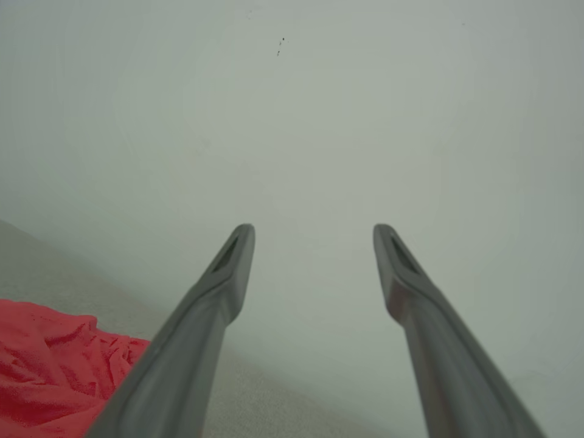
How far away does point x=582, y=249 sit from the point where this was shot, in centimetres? Depth: 44.7 cm.
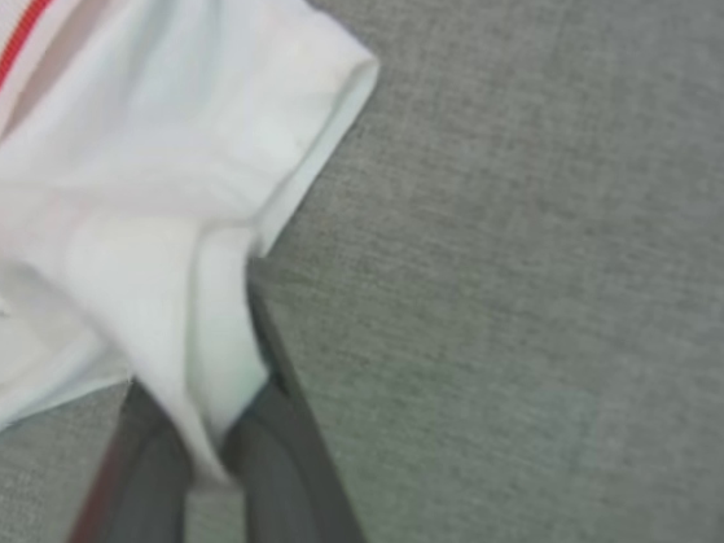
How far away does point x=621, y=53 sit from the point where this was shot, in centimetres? Depth: 13.6 cm.
